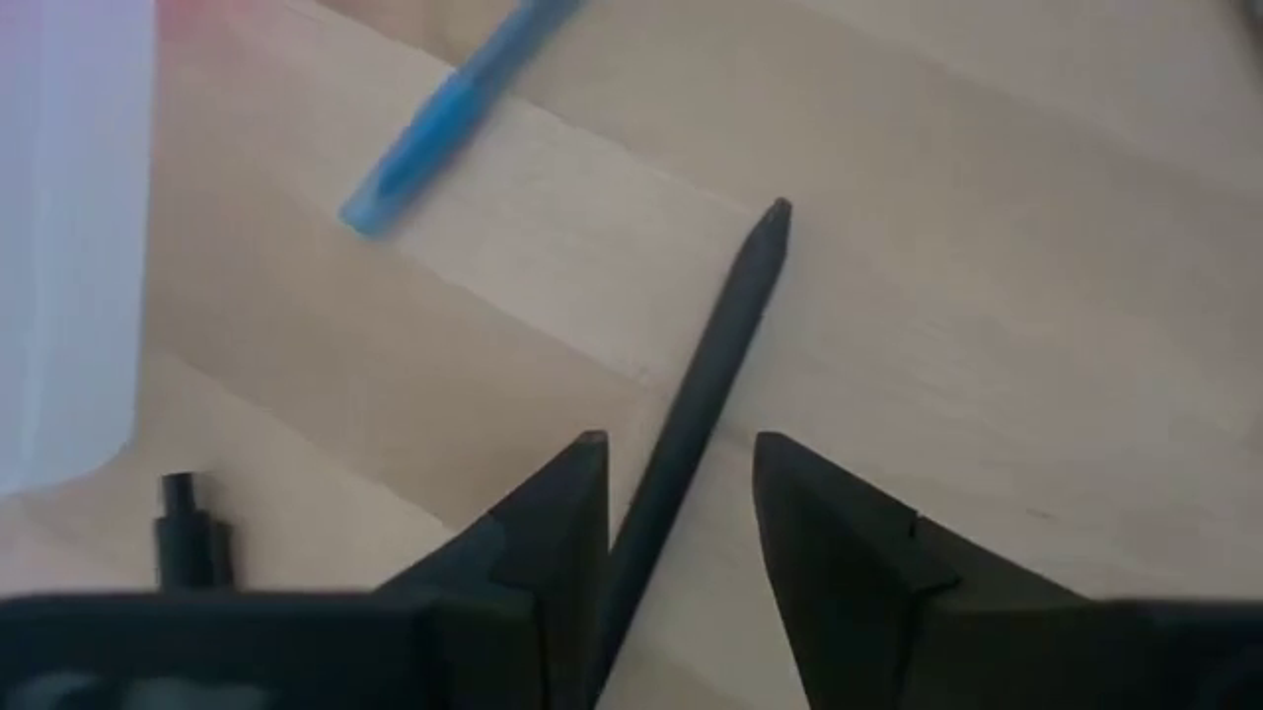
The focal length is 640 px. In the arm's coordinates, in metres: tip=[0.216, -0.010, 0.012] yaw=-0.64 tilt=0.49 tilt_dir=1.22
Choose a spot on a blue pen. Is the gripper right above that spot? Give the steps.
Blue pen: pixel (445, 125)
Spot straight below the gripper: (700, 455)
Error right in the image ≈ -0.063 m
Error up in the image ≈ 0.081 m
Image right, in the arm's axes = (cos(yaw), sin(yaw)) = (cos(-0.64), sin(-0.64)) = (0.802, -0.597)
Image up, in the arm's axes = (-sin(yaw), cos(yaw)) = (0.597, 0.802)
Move = error right × image right + error up × image up = -0.063 × (0.802, -0.597) + 0.081 × (0.597, 0.802) = (-0.002, 0.103) m
Goal = tip + move = (0.216, -0.010) + (-0.002, 0.103) = (0.214, 0.093) m
Length of the move = √((-0.002)² + 0.103²) = 0.103 m
Lined up (within 0.02 m)? 0.103 ≥ 0.02, so no
